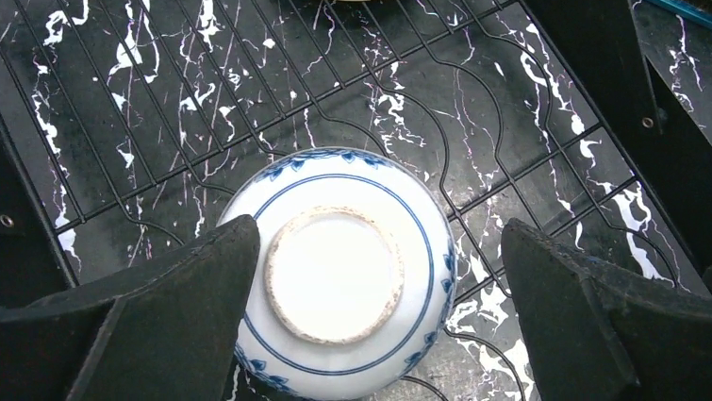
<question>what's the forward distance to the dish rack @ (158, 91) from the fingertips along the gripper's pointing direction
Reply in plain English.</question>
<answer>The remaining forward travel before the fingers are even with the dish rack is 10.4 centimetres.</answer>
<question>What distance is the bowl @ (353, 292) from the camera at? Reply in plain English.</question>
<answer>The distance from the camera to the bowl @ (353, 292) comes out to 13.2 centimetres.</answer>
<question>How far to the left or right of where the gripper is pointing is the bowl @ (353, 292)? Reply in plain English.</question>
<answer>Compared with the fingertips, the bowl @ (353, 292) sits off to the side by 0.8 centimetres to the left.</answer>
<question>In which direction and by how much should the end effector translate sideways to align with the dish rack? Reply in plain English.</question>
<answer>With respect to the gripper tips, the lateral displacement of the dish rack is 12.8 centimetres to the left.</answer>
